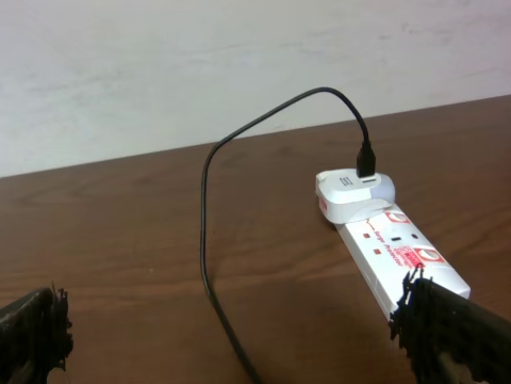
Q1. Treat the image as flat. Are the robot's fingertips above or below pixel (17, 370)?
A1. Above

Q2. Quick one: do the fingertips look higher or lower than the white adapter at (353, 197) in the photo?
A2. Lower

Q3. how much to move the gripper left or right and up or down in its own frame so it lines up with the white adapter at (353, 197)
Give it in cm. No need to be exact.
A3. Right 13 cm; down 8 cm

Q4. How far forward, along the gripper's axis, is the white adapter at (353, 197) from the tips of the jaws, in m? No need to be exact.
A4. 0.24 m

